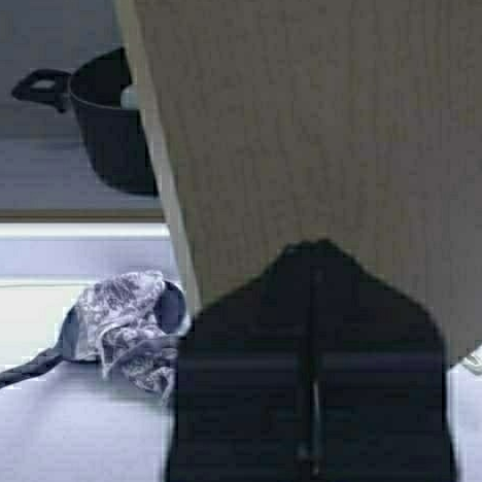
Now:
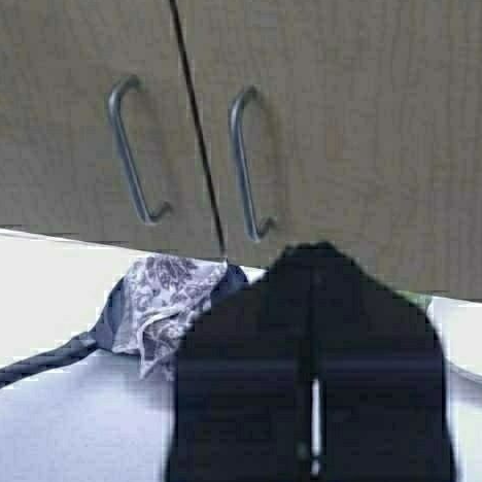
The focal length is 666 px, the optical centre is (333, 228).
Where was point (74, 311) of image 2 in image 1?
[32, 339]
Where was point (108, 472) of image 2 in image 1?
[85, 453]
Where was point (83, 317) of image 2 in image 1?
[42, 342]
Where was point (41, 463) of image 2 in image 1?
[24, 456]
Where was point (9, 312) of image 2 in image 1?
out of view
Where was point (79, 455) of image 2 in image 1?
[57, 445]
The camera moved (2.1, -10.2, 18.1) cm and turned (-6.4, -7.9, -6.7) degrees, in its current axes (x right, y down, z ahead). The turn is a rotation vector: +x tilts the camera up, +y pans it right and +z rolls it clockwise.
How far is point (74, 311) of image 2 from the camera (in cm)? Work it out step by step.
Same point in image 1: (32, 339)
Lens distortion: small
With the camera's turn undone = (32, 339) rotated by (6.4, 7.9, 6.7) degrees = (133, 232)
Shift in y = 232 - 311 = -79 px
Pixels from centre = 232 - 228 = 4 px
Depth = (focal length · move down - pixels from centre · move ahead) / shift = (666 · (-10.2) - 4 · 18.1) / (-79) = (-6793.2 - 72.4) / (-79) = -6865.6 / (-79) = 86.9 cm
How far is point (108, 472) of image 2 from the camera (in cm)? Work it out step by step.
Same point in image 1: (85, 453)
Lens distortion: small
With the camera's turn undone = (85, 453) rotated by (6.4, 7.9, 6.7) degrees = (172, 343)
Shift in y = 343 - 472 = -129 px
Pixels from centre = 343 - 228 = 115 px
Depth = (focal length · move down - pixels from centre · move ahead) / shift = (666 · (-10.2) - 115 · 18.1) / (-129) = (-6793.2 - 2081.5) / (-129) = -8874.7 / (-129) = 68.8 cm
